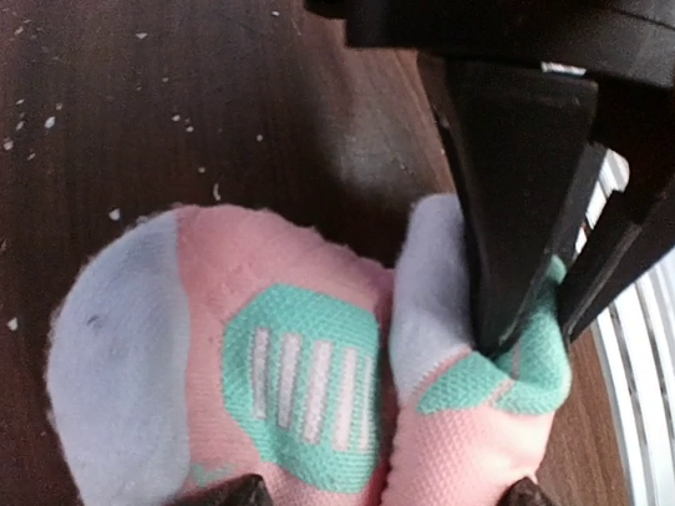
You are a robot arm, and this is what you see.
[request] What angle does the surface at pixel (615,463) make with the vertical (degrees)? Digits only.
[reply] 90
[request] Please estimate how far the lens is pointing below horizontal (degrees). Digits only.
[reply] 64
